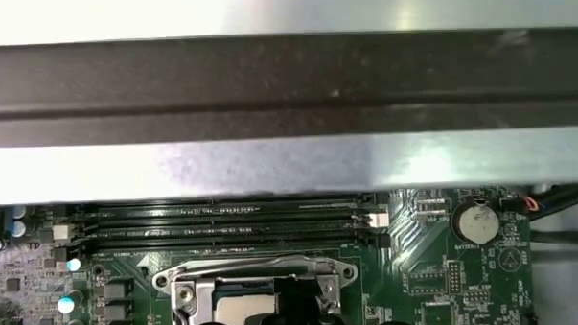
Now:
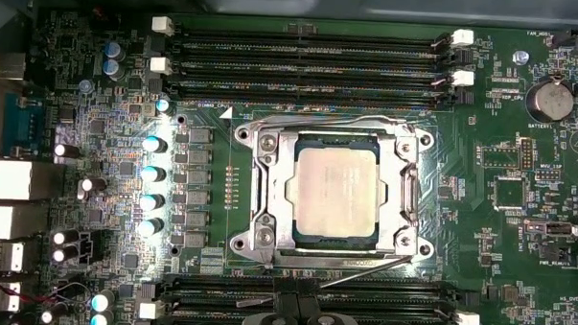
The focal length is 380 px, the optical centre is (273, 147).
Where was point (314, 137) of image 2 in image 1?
[233, 283]
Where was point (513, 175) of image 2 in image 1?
[441, 300]
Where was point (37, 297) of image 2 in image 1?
out of view
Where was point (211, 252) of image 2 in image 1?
out of view
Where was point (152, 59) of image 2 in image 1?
[55, 227]
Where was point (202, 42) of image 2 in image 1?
hidden
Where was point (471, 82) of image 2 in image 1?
[386, 224]
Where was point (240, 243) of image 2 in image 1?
out of view
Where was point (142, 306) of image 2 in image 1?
out of view
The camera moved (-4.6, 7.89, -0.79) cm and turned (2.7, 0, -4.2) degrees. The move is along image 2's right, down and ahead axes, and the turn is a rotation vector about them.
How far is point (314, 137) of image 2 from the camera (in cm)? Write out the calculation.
In image 1: (233, 283)
Lens distortion: small
With the camera's turn undone = (233, 283) rotated by (-2.7, 0, 4.2) degrees = (222, 300)
Parallax in y = 300 - 137 = 163 px
Pixels from centre = 300 - 147 = 153 px
Depth = (focal length · move down - pixels from centre · move ahead) / parallax = (380 · 7.89 - 153 · (-0.79)) / 163 = (2998.2 - (-120.87)) / 163 = 3119.07 / 163 = 19.1 cm
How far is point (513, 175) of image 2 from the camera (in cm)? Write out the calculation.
In image 1: (441, 300)
Lens distortion: small
With the camera's turn undone = (441, 300) rotated by (-2.7, 0, 4.2) degrees = (432, 333)
Parallax in y = 333 - 175 = 158 px
Pixels from centre = 333 - 147 = 186 px
Depth = (focal length · move down - pixels from centre · move ahead) / parallax = (380 · 7.89 - 186 · (-0.79)) / 158 = (2998.2 - (-146.94)) / 158 = 3145.14 / 158 = 19.9 cm
